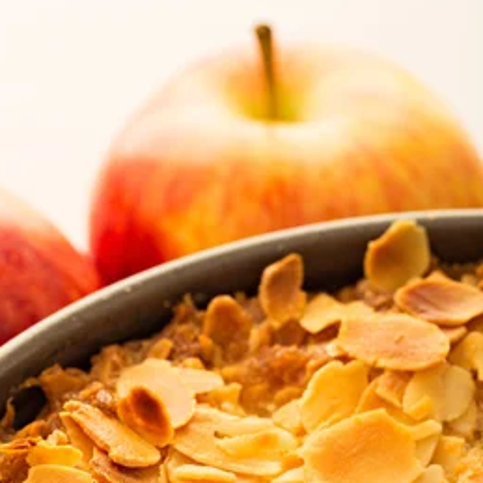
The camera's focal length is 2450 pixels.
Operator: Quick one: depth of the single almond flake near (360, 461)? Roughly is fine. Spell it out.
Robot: thirty-six centimetres
